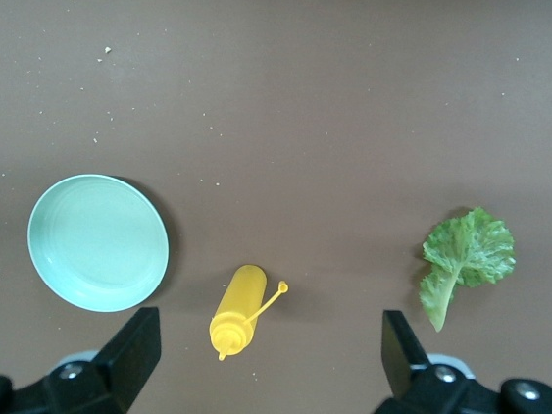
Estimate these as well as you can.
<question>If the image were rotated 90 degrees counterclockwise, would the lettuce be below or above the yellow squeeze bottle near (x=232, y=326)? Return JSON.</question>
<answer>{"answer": "above"}</answer>
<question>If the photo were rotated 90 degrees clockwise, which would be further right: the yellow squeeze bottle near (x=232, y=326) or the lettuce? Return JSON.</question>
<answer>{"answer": "the lettuce"}</answer>
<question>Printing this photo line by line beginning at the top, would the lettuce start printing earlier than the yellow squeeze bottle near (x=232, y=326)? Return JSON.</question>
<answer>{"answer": "yes"}</answer>
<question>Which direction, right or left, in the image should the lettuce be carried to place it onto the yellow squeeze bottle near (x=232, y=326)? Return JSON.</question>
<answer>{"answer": "left"}</answer>
